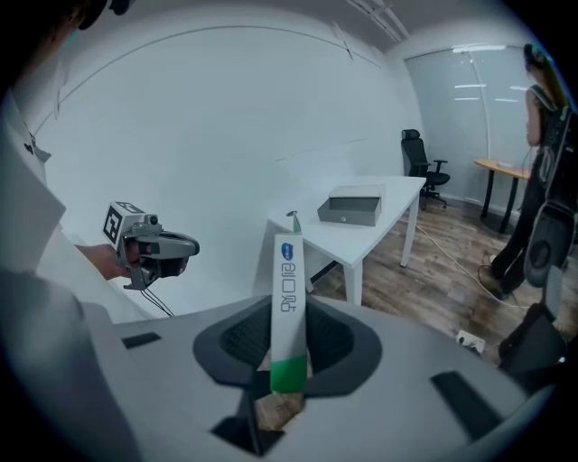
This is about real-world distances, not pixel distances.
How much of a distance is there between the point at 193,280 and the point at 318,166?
110.0 cm

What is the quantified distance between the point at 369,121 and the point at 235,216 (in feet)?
5.123

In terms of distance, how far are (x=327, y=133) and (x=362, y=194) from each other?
2.167 ft

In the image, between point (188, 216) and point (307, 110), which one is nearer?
point (188, 216)

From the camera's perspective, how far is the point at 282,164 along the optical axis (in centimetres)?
78.1

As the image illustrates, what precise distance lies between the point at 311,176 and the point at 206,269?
2.940ft

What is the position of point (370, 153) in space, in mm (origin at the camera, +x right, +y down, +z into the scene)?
(821, -771, 1164)

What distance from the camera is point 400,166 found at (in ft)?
5.186

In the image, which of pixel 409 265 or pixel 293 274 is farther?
pixel 409 265

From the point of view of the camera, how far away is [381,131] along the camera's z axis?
1186mm

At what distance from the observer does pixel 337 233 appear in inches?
18.63

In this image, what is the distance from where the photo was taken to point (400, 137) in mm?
1452

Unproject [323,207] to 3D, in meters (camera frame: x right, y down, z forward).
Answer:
(0.150, -0.096, 0.590)

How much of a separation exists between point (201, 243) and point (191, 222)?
5.02 inches

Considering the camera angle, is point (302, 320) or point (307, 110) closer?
point (302, 320)

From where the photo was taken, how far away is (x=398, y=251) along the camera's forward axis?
44.56 inches

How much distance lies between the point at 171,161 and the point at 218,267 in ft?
2.079

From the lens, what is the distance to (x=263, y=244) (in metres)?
0.858

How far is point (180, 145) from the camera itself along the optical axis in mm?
499

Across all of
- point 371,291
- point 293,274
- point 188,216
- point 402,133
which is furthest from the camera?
point 402,133

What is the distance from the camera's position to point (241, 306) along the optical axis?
3.24 inches

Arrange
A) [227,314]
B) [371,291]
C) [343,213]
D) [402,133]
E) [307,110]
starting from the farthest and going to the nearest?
[402,133] > [371,291] > [307,110] > [343,213] > [227,314]

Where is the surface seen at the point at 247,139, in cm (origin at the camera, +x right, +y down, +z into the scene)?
(-22.8, -49.2, 64.8)
